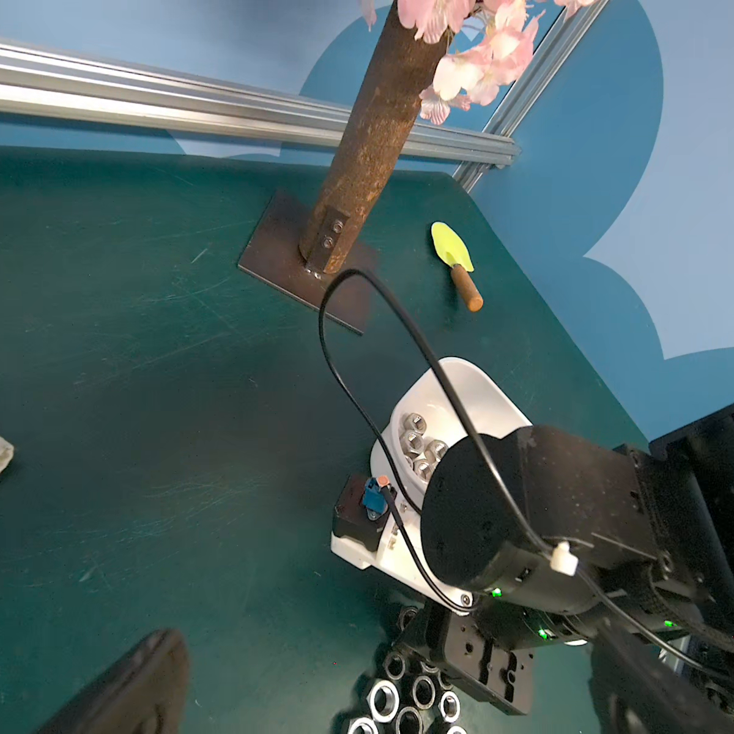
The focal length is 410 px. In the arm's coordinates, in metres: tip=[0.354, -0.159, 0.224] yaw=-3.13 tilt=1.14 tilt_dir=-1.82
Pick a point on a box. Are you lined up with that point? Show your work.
Box: at (470, 381)
Where the gripper would land if lowered straight down: (215, 669)
Gap right in the picture: about 0.188 m
Gap up in the picture: about 0.235 m
Picture right, in the arm's axes = (cos(yaw), sin(yaw)) = (cos(-3.13), sin(-3.13)) = (-1.000, -0.012)
Picture up, in the arm's axes = (-sin(yaw), cos(yaw)) = (0.012, -1.000)
Move = gap right * picture right + gap up * picture up = 0.188 * (-1.000, -0.012) + 0.235 * (0.012, -1.000) = (-0.185, -0.237) m
Goal = tip + move = (0.354, -0.159) + (-0.185, -0.237) = (0.169, -0.396) m
Length of the move = sqrt((-0.185)^2 + (-0.237)^2) = 0.301 m
Lined up (within 0.02 m)? 0.301 >= 0.02, so no
